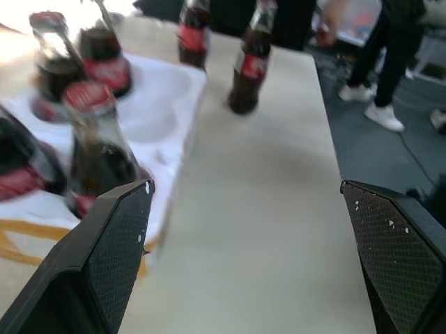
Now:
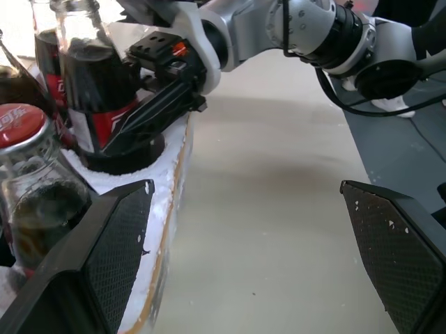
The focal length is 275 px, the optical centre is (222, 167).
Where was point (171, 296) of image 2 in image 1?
[170, 248]
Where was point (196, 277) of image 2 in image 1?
[192, 236]
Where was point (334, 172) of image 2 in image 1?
[314, 166]
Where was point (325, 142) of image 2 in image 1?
[309, 141]
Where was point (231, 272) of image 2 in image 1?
[220, 235]
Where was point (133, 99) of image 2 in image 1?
moved
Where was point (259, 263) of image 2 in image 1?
[244, 230]
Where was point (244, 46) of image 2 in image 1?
moved
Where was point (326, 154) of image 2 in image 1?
[309, 150]
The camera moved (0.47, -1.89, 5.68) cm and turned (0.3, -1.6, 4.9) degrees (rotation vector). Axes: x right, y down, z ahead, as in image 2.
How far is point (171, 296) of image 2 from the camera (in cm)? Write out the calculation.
Match in image 1: (170, 248)
Lens distortion: small
Without the rotation = (170, 248) rotated by (-0.3, 1.6, -4.9) degrees = (185, 253)
Shift in y = 253 - 296 = -43 px
Pixels from centre = 253 - 167 = 86 px
Depth = (focal length · move down - pixels from centre · move ahead) / shift = (275 · (-1.89) - 86 · 5.68) / (-43) = (-519.75 - 488.48) / (-43) = -1008.23 / (-43) = 23.4 cm
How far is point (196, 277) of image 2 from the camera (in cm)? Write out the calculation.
Match in image 1: (192, 236)
Lens distortion: small
Without the rotation = (192, 236) rotated by (-0.3, 1.6, -4.9) degrees = (206, 239)
Shift in y = 239 - 277 = -38 px
Pixels from centre = 239 - 167 = 72 px
Depth = (focal length · move down - pixels from centre · move ahead) / shift = (275 · (-1.89) - 72 · 5.68) / (-38) = (-519.75 - 408.96) / (-38) = -928.71 / (-38) = 24.4 cm
